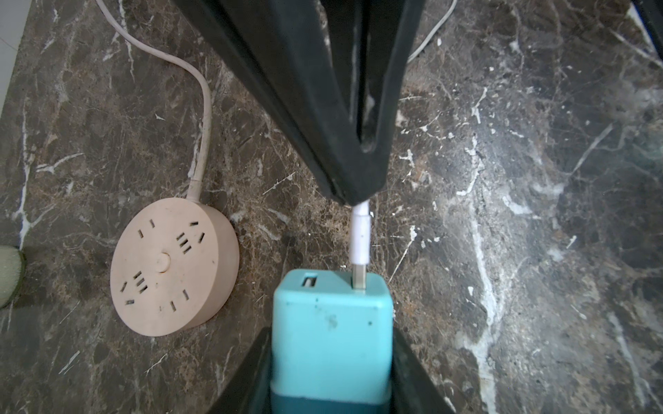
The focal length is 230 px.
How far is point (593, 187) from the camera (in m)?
0.162
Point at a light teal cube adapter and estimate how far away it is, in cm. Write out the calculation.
Location: (332, 326)
Edges: (272, 340), (392, 344)
Apparent size = sqrt((392 - 272)^2 + (344 - 340)^2) = 120 px
Physical size: about 3.9 cm
Distance from the camera = focal length * physical size / apparent size = 230 * 3.9 / 120 = 7.5 cm
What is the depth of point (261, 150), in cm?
22.2
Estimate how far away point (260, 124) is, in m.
0.228
